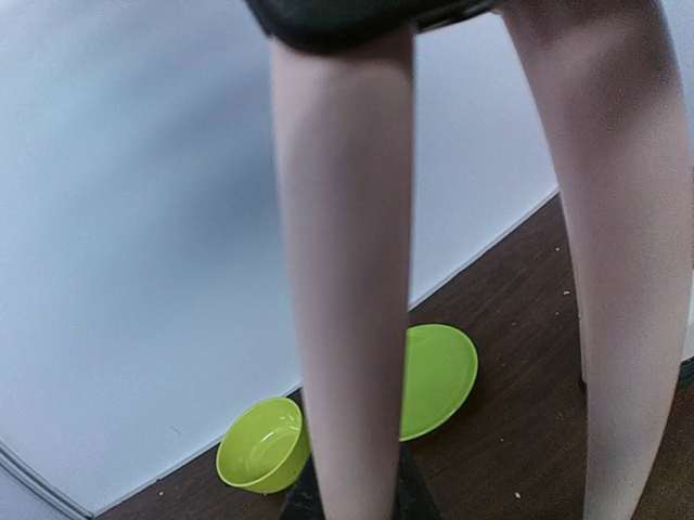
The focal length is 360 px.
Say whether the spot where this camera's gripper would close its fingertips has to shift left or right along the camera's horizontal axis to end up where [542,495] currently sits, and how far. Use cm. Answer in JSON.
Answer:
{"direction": "right", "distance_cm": 13.3}

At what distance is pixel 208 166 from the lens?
1.285 ft

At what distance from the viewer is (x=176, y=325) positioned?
0.424 m

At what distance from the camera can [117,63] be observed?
1.052ft

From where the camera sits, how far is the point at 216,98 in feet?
1.221

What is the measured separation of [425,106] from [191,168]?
31.1cm

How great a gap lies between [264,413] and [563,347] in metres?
0.325

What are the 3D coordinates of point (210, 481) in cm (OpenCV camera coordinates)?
(-18.5, 26.8, 38.7)

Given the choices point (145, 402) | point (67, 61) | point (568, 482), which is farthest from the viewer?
point (145, 402)

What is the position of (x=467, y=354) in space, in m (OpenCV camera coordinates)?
(0.111, 0.083, 0.346)

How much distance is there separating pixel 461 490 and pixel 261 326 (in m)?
0.313

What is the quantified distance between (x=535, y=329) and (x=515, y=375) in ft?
0.191

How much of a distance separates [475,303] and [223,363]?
332 millimetres

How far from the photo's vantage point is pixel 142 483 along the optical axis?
0.457 metres

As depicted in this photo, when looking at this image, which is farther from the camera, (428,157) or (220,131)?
(428,157)

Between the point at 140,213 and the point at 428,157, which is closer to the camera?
the point at 140,213

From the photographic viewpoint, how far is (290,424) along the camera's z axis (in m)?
0.376

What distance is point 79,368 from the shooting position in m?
0.391

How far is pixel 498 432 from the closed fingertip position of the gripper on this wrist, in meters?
0.231

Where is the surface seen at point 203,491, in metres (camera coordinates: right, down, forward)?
(-0.193, 0.278, 0.376)

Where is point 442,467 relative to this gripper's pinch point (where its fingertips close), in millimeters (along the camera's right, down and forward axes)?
(72, 112, 178)

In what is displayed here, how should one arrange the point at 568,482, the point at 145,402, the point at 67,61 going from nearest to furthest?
the point at 568,482
the point at 67,61
the point at 145,402

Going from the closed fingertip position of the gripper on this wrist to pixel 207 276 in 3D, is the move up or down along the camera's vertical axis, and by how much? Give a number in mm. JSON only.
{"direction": "up", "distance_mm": 46}

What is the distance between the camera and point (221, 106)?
37.7 cm

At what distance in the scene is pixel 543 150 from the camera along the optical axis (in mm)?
528

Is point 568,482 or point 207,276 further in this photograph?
point 207,276

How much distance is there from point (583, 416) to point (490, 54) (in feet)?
1.628
